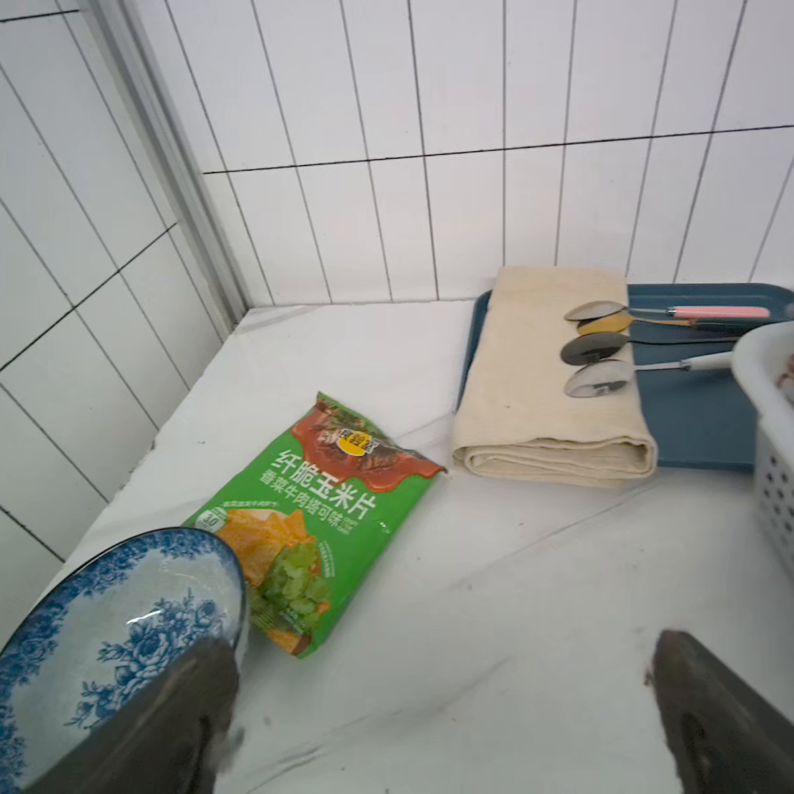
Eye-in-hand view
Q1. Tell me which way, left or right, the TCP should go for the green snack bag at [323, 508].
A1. Left.

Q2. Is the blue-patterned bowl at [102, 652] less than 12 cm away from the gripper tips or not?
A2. No.

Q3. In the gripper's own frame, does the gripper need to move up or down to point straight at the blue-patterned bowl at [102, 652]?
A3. Down.

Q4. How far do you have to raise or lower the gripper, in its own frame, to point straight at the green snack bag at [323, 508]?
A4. Down 11.2 cm.

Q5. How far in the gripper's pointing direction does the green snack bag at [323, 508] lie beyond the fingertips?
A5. Around 17.3 cm.

